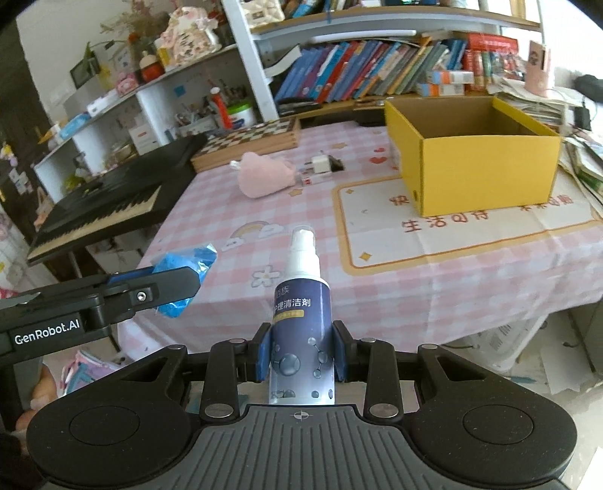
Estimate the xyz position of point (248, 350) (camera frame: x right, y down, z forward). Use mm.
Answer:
(-20, 33, 99)

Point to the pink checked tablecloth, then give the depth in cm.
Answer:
(226,196), 55.0 cm

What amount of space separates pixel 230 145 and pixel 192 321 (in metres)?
0.473

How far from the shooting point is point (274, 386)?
0.114 meters

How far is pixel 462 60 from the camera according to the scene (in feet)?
2.002

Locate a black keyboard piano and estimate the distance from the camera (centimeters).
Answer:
[109, 204], 71.7 centimeters

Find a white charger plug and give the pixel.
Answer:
[320,164]

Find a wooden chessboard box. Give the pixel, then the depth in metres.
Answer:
(249, 145), 0.648 metres

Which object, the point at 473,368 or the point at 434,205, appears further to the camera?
the point at 434,205

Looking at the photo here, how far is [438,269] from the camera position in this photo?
0.299 m

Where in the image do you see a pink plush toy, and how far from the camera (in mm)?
(266, 175), 471 mm

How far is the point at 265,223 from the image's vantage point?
444 millimetres

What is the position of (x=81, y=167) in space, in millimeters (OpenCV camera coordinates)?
(-994, -417, 922)

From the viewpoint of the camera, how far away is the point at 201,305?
0.356 meters

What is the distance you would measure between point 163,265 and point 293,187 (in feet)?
1.244

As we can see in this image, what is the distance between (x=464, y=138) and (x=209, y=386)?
1.145 ft

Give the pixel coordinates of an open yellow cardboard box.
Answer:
(471, 151)

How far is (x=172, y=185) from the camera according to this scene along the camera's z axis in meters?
0.640

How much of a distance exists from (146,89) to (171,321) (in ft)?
2.732

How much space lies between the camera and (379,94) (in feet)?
2.409

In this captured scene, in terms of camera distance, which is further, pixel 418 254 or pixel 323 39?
pixel 323 39

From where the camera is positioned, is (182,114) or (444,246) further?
(182,114)

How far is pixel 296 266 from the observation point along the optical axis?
15.2 centimetres
